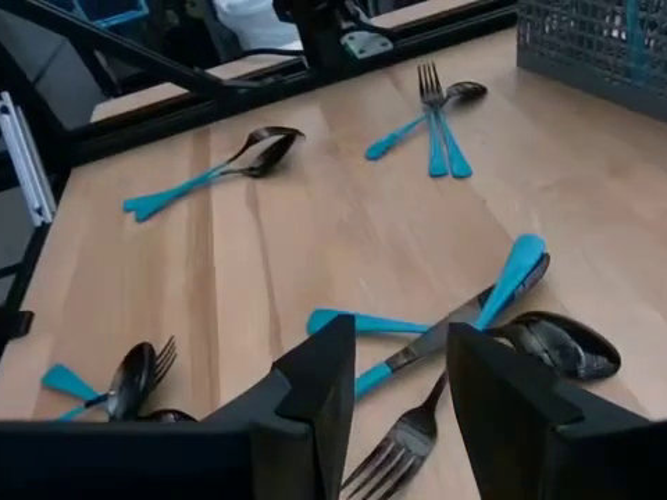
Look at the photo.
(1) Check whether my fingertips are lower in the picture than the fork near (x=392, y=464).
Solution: Nope.
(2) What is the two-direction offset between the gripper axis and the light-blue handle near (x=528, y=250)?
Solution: 0.100 metres to the right, 0.049 metres down.
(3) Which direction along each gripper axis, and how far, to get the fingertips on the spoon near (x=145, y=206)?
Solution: 0.237 metres to the left, 0.064 metres down, 0.356 metres forward.
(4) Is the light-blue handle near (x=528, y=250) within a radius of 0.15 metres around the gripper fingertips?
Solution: Nope.
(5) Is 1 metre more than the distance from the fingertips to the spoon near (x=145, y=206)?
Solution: Yep.
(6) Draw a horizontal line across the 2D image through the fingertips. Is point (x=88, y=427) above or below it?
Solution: Below.
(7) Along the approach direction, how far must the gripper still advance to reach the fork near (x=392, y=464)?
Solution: Roughly 0.094 metres.
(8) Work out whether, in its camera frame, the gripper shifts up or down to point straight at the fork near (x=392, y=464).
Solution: Down.
